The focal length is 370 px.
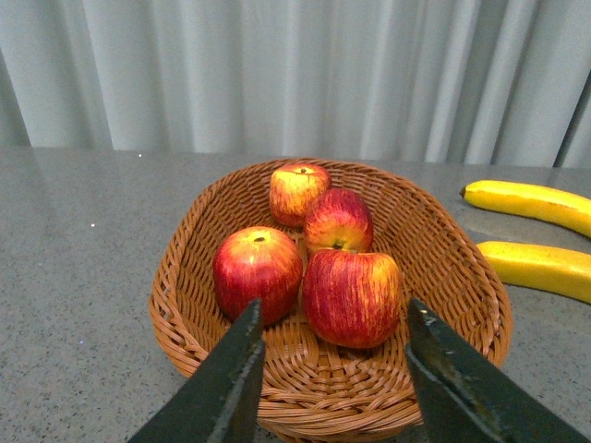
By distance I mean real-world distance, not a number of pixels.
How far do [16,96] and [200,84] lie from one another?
1.086 ft

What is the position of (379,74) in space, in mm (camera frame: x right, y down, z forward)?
(137, -250, 600)

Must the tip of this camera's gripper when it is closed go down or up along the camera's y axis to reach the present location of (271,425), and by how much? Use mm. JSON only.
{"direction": "down", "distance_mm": 68}

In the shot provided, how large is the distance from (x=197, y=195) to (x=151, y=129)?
25.0cm

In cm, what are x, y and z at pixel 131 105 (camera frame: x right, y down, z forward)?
(-28.7, -21.3, 64.1)

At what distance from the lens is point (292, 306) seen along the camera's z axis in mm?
283

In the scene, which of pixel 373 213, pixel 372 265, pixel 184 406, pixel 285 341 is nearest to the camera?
pixel 184 406

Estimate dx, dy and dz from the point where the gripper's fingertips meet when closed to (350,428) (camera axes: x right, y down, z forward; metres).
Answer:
(0.014, 0.063, 0.051)

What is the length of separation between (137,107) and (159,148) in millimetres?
83

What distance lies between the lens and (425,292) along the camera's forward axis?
0.310 m

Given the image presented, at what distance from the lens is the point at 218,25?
58.4 centimetres

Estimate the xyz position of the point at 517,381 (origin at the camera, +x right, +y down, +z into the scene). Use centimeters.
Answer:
(15.8, 11.0, 26.0)

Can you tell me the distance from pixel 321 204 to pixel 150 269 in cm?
17.9

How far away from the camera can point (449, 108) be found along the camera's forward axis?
62.3 cm

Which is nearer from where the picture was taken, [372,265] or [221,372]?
[221,372]

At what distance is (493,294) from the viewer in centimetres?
23.6

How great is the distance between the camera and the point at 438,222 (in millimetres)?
336

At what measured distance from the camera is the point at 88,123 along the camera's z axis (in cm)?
70.0

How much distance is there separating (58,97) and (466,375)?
30.46 inches

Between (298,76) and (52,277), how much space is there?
46.1 cm

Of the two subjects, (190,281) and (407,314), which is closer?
(407,314)

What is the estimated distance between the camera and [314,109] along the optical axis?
25.49 inches

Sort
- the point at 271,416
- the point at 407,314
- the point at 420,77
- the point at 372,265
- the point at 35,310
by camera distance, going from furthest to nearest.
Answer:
the point at 420,77 → the point at 35,310 → the point at 372,265 → the point at 271,416 → the point at 407,314

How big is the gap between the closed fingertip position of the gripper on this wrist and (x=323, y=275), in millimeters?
145

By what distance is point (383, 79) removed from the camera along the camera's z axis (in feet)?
1.988

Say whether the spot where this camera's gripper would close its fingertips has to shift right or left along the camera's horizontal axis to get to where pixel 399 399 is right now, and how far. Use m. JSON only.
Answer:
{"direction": "right", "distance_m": 0.038}

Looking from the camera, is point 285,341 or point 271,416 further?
point 285,341
